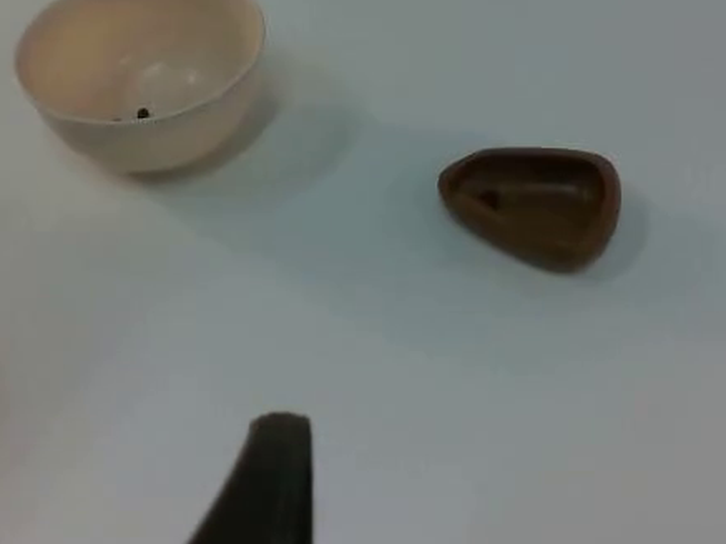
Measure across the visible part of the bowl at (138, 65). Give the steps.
Actual size: about 13.8 cm
Opposite edges: (17, 71), (256, 71)
Size in pixels = 256 - 17 = 239 px
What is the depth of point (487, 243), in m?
0.546
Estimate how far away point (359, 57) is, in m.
0.670
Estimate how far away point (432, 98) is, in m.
0.634
